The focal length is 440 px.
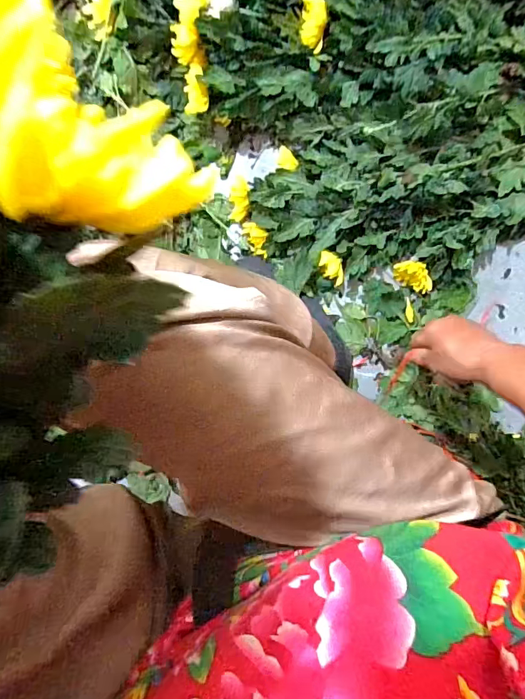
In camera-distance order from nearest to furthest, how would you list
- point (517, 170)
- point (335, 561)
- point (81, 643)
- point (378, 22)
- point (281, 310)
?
1. point (335, 561)
2. point (81, 643)
3. point (281, 310)
4. point (378, 22)
5. point (517, 170)

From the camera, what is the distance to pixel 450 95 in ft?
2.185

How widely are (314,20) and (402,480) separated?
61.8 cm

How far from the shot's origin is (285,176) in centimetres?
67.9

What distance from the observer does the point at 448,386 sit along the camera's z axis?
722mm

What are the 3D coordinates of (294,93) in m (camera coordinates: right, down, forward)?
(0.047, -0.379, 0.651)

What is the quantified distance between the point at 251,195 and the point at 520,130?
0.438 metres

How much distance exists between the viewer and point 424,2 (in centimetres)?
62.8

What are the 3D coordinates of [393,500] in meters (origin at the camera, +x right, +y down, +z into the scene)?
(0.093, 0.106, 0.313)

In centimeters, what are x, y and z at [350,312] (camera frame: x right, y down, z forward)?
(14.2, -5.9, 71.6)

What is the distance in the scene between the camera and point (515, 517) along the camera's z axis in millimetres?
710

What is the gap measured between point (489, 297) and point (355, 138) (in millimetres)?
343

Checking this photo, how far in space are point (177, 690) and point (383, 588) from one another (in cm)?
11.6

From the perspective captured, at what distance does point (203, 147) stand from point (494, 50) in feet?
1.535

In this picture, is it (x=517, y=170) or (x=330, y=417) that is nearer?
(x=330, y=417)

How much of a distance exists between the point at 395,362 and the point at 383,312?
83 millimetres

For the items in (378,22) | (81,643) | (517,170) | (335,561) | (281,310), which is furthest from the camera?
(517,170)

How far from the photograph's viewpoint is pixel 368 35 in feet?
2.019

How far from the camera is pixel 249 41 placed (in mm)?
605

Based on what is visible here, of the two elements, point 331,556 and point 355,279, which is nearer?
point 331,556

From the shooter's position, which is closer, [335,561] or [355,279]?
[335,561]

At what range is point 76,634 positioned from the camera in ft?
0.934

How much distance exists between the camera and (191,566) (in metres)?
0.375
